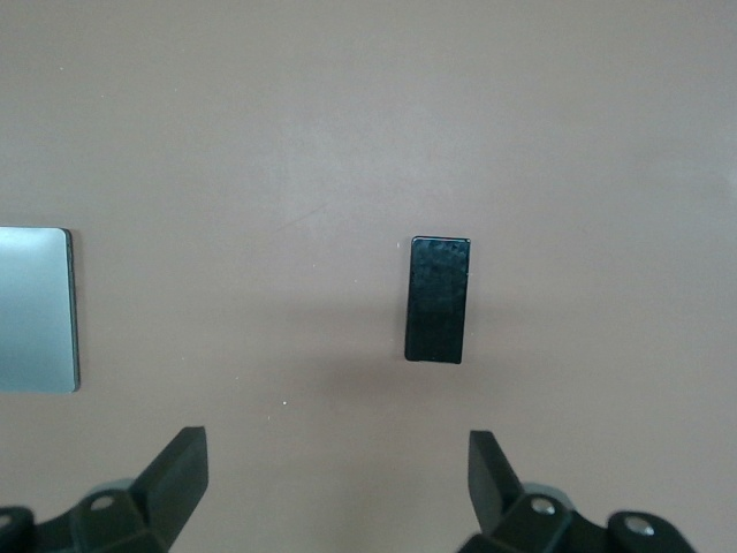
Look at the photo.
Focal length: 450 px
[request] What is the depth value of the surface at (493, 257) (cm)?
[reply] 55.5
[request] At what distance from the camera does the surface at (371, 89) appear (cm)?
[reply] 53.4
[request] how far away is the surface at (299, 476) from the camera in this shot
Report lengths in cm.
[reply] 58.7
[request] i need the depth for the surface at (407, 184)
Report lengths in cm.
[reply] 54.6
